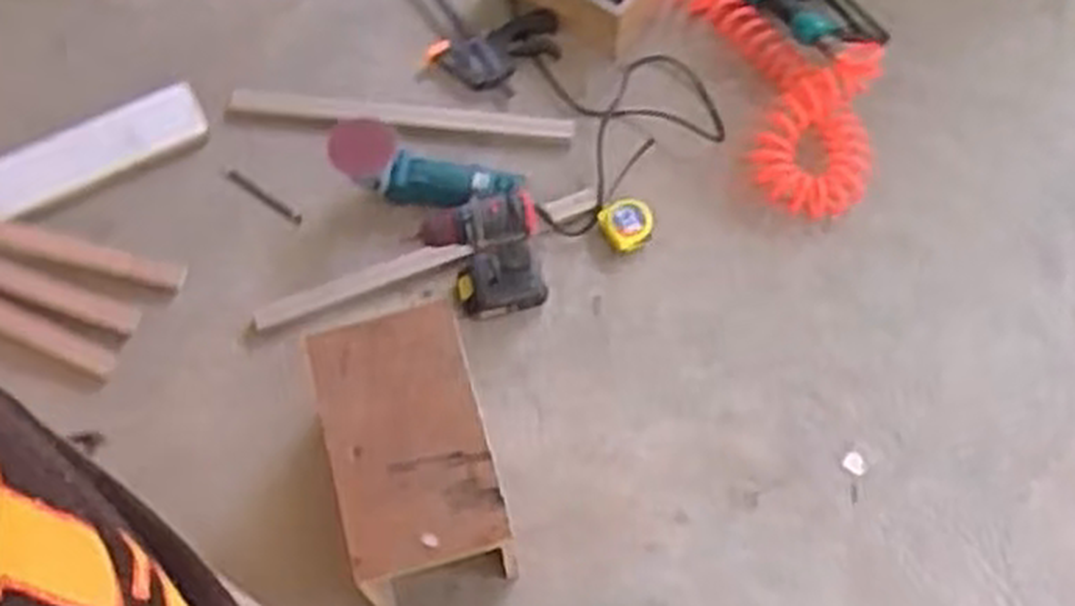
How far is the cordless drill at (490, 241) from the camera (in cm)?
150.4
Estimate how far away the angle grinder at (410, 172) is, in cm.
165.2
